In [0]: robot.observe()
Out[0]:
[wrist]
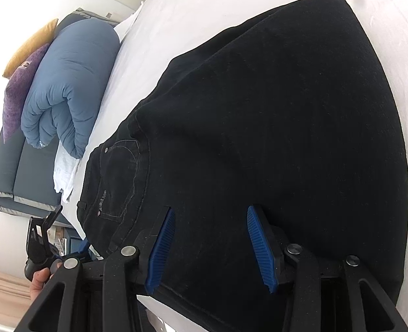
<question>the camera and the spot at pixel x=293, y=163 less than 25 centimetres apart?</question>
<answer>Yes.</answer>
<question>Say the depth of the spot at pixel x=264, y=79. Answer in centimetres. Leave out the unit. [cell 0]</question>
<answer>12.7</answer>
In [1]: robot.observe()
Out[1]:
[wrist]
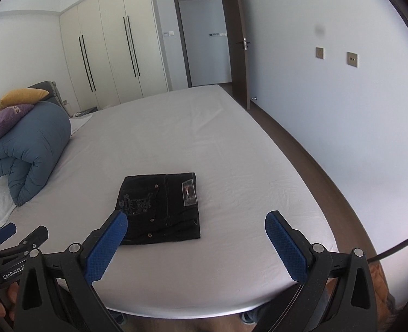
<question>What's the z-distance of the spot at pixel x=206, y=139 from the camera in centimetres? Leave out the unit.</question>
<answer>78.5</answer>
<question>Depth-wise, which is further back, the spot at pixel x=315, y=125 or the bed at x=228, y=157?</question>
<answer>spot at pixel x=315, y=125</answer>
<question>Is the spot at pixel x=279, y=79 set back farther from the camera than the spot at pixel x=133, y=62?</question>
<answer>No.</answer>
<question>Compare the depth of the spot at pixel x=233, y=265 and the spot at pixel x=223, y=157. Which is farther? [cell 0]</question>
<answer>spot at pixel x=223, y=157</answer>
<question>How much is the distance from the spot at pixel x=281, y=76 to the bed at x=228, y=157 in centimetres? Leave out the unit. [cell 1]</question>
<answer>155.1</answer>
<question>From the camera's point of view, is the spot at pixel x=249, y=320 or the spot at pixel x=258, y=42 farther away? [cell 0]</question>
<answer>spot at pixel x=258, y=42</answer>
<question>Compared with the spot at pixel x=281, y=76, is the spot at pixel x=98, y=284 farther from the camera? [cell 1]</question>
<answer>No.</answer>
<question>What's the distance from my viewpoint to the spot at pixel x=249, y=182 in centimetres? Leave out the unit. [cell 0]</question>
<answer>12.5</answer>
